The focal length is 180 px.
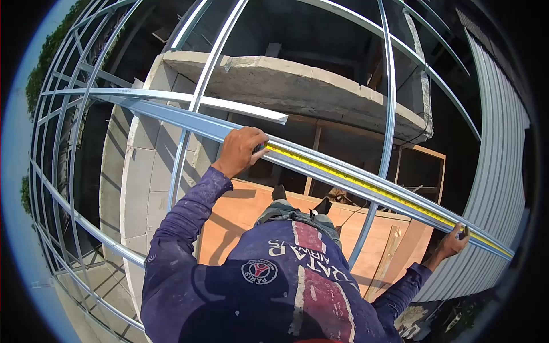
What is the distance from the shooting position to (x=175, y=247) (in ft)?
0.898

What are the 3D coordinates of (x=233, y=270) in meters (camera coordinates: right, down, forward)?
(-0.047, 0.136, 0.201)

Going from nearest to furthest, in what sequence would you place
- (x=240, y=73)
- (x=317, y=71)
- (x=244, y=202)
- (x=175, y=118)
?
1. (x=175, y=118)
2. (x=317, y=71)
3. (x=240, y=73)
4. (x=244, y=202)

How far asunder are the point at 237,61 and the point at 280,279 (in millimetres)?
1003

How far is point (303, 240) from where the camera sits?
0.377 meters

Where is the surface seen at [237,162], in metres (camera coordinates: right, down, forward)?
(-0.070, -0.014, 0.399)

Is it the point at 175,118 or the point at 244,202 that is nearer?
the point at 175,118

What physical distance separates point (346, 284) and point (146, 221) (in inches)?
49.54

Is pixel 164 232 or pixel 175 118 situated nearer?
pixel 164 232

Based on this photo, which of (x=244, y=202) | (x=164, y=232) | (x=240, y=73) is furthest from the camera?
(x=244, y=202)

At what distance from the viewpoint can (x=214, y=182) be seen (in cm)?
38.3

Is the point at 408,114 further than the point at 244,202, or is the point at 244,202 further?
the point at 244,202

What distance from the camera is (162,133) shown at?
3.334ft

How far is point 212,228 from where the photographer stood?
1576mm

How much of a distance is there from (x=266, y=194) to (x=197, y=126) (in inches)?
39.01

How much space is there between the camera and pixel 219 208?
1.557 m

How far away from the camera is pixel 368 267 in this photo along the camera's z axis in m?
1.170

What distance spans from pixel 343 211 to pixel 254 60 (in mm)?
1251

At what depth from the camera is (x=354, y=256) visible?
0.799 meters

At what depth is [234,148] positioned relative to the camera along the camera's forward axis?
0.396 m

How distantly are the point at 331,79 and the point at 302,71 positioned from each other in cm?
16.1

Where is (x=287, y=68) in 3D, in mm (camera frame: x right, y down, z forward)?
(102, -519, 805)

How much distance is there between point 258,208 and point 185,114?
1.032m
